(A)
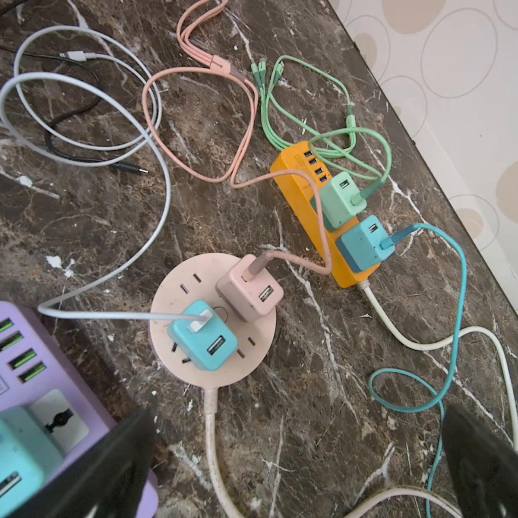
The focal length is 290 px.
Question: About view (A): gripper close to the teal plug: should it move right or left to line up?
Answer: right

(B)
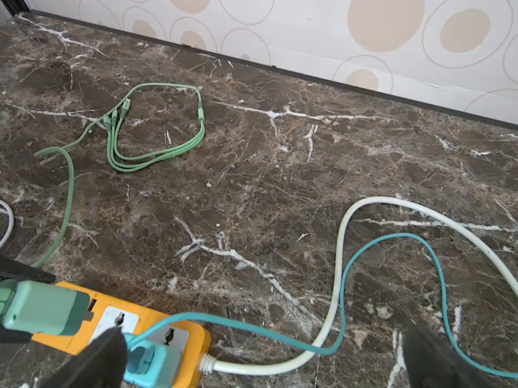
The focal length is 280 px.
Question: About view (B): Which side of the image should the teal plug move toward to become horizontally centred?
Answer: right

